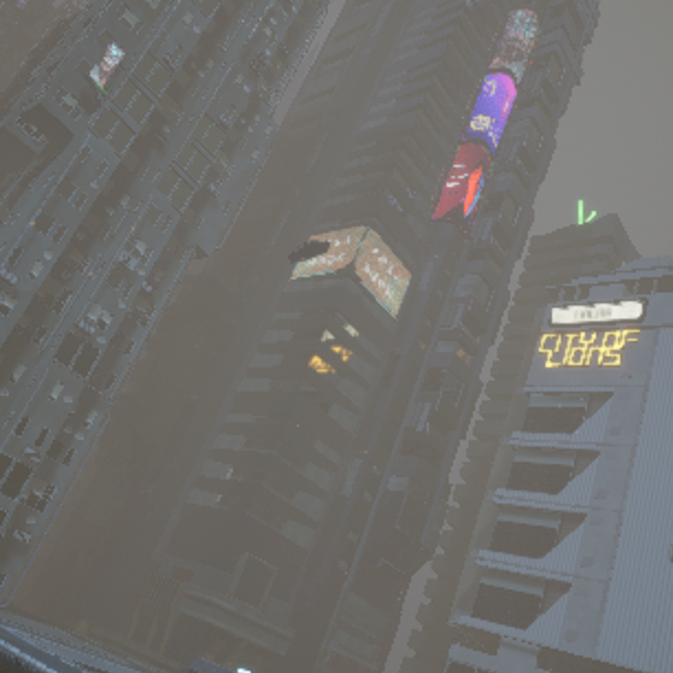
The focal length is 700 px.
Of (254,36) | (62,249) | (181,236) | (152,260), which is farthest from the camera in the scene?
(254,36)

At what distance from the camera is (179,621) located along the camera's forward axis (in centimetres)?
5548

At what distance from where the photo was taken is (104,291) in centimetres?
4935

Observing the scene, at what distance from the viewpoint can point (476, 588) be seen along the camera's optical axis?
210 feet

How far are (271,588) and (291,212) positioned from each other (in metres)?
39.7

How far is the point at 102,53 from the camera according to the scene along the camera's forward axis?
171 ft

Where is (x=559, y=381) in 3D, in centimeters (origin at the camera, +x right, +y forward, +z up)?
(2168, 6824, -453)

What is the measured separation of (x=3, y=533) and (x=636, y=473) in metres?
48.4

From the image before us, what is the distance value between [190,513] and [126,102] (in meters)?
34.9

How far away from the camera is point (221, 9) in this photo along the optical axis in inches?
2382

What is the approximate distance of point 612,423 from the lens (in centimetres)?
6228

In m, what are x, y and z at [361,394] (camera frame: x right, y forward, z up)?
(2.51, 70.41, -6.00)

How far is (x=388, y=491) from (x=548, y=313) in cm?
2558

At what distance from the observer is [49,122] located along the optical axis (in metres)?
49.9

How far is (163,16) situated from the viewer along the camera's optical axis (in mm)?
54564

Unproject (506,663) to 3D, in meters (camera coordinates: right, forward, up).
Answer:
(13.69, 55.36, -26.37)

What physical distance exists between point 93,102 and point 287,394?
28.8m

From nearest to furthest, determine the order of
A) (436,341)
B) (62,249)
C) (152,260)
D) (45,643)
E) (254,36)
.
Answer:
(45,643) → (62,249) → (152,260) → (254,36) → (436,341)

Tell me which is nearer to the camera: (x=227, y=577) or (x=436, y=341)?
(x=227, y=577)

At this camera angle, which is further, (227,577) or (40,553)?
(40,553)

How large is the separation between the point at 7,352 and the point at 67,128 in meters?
16.3

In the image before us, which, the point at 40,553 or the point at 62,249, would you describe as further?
the point at 40,553

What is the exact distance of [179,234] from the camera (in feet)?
184
